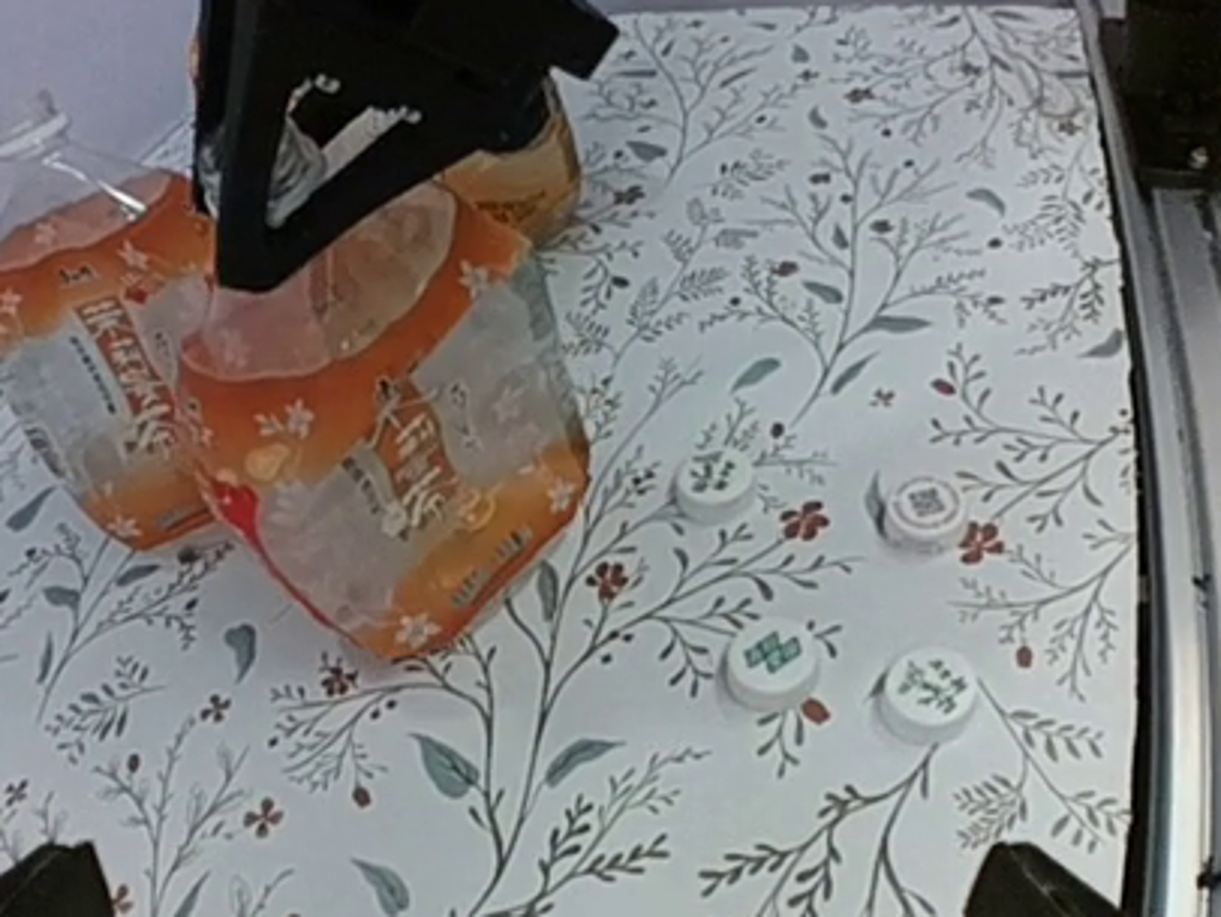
1. In image terms, which way, right or left, should the gripper shift to go from the bottle at (103,245) over to the white cap at (771,665)?
right
2. Suppose the image is mirrored top-to-bottom; is the bottle at (103,245) then positioned lower in it than the white cap at (771,665)?
yes
3. Between the bottle at (103,245) and the white cap at (771,665), which has the larger pixel column number, counting from the image's left edge: the white cap at (771,665) or the bottle at (103,245)?
the white cap
